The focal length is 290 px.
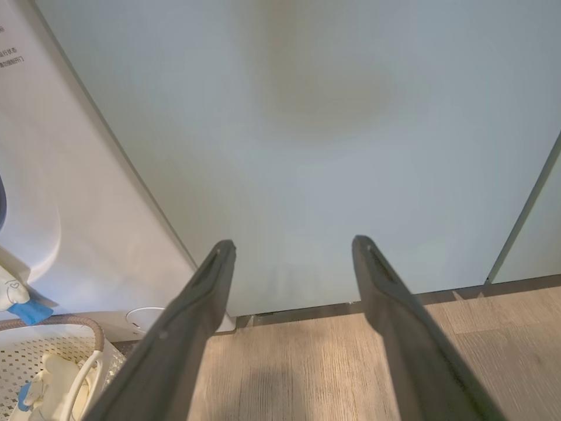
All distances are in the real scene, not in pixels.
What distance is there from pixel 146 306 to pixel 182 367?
44.8cm

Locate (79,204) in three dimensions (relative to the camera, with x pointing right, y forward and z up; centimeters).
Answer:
(-21.4, 30.6, 0.6)

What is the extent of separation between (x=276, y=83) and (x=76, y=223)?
271 millimetres

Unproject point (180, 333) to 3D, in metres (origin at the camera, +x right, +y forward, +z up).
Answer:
(-0.024, 0.069, -0.030)

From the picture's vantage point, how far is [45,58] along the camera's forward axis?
20.9 cm

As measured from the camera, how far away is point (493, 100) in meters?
0.24

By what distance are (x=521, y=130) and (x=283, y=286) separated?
342mm

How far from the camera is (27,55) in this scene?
20.6 centimetres

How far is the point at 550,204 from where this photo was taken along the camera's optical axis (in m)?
0.33

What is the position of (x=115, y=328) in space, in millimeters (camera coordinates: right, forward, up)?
(-290, 503, -208)

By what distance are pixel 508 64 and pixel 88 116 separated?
1.152 ft

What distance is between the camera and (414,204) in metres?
0.32

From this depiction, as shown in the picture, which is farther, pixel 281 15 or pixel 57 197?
pixel 57 197

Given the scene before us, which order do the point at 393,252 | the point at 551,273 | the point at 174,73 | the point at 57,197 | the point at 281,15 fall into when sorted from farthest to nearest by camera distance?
the point at 551,273
the point at 393,252
the point at 57,197
the point at 174,73
the point at 281,15

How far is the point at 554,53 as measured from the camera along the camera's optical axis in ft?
0.69

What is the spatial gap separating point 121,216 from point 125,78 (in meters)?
0.16

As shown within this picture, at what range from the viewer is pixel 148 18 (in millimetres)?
193

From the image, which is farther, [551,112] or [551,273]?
[551,273]

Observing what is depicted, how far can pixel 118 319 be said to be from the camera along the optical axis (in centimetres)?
48.3

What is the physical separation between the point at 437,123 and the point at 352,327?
0.40m

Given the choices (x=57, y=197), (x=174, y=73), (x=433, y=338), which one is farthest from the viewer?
(x=57, y=197)

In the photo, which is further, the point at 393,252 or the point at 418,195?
the point at 393,252

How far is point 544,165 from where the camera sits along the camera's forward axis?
0.941ft
